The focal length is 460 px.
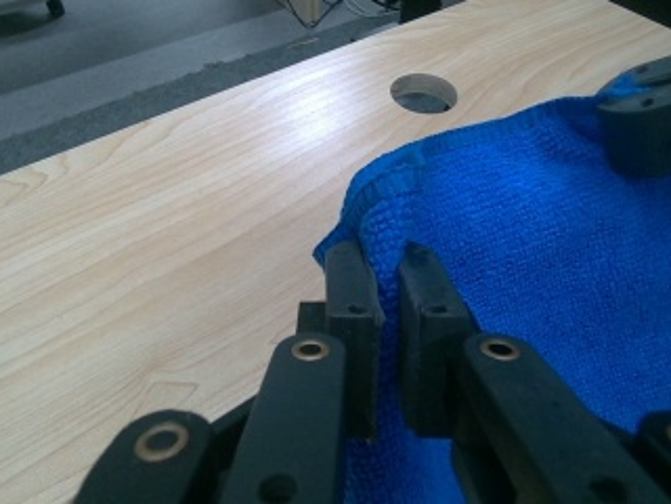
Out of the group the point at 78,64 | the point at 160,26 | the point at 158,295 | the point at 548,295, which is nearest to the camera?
the point at 548,295

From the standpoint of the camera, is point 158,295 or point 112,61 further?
point 112,61

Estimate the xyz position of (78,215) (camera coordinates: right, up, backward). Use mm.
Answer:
(-147, 21, -257)

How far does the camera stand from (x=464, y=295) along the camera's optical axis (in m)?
0.109

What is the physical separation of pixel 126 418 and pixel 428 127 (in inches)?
9.82

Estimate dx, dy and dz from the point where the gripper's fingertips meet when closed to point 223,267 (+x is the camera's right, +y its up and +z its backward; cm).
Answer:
(-6.7, -0.1, -12.5)

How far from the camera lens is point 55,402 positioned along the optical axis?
0.639ft

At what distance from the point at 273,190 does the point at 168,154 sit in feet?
0.247

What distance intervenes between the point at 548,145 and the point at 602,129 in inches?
0.58

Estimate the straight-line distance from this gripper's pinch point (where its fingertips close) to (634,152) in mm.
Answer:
78

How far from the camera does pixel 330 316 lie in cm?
7.6

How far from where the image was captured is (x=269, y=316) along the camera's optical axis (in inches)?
8.79

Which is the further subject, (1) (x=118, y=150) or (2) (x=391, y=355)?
(1) (x=118, y=150)

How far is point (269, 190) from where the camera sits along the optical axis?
27.3 cm

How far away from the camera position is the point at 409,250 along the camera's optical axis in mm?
98

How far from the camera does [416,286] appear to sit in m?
0.084

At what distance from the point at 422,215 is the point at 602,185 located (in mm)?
68

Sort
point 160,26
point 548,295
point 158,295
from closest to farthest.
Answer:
point 548,295, point 158,295, point 160,26

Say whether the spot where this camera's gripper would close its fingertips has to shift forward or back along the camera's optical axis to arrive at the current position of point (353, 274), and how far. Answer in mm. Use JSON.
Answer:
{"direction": "back", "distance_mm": 24}

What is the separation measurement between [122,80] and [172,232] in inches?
49.84

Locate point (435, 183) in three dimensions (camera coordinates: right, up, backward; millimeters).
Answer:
(23, 16, -107)

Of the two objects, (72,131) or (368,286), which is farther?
(72,131)

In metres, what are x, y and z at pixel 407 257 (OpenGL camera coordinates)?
(0.015, -0.001, -0.096)

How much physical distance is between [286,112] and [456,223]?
0.780 ft

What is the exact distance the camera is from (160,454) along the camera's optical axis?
2.14 inches

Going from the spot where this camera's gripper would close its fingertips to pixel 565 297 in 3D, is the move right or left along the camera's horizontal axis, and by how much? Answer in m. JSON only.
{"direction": "right", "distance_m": 0.051}

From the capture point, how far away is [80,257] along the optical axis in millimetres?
240
